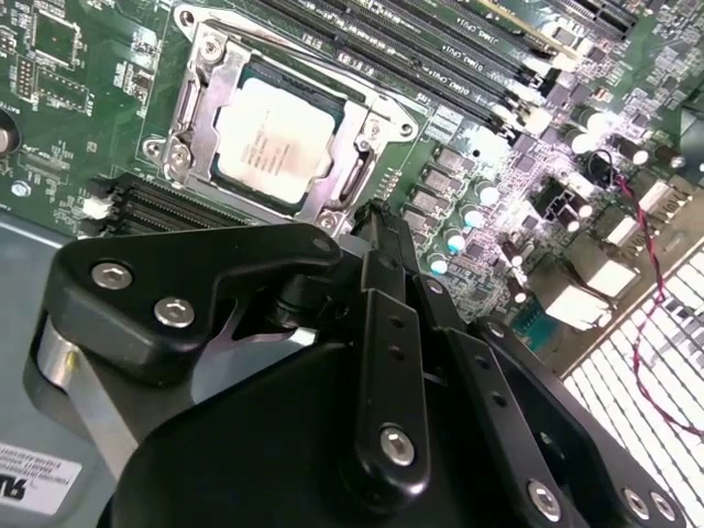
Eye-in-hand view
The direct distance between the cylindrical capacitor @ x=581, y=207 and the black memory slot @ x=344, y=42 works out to 12.1 centimetres.
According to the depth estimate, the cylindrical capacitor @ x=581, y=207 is 18.8 centimetres from the camera.
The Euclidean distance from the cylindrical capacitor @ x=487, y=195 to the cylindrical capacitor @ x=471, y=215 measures 1.1 centimetres.
